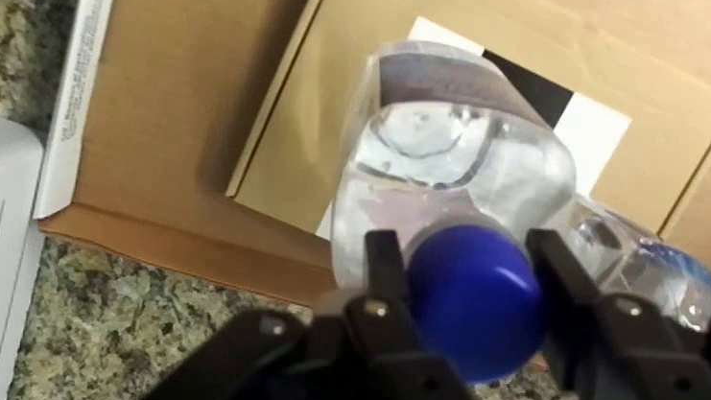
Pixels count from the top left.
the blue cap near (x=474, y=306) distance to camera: 15cm
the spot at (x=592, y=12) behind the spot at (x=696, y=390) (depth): 28cm
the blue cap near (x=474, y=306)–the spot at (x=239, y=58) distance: 27cm
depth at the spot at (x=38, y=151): 35cm
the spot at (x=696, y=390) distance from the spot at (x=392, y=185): 11cm
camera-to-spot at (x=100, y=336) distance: 42cm
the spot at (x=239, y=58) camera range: 38cm
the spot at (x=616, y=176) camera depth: 38cm
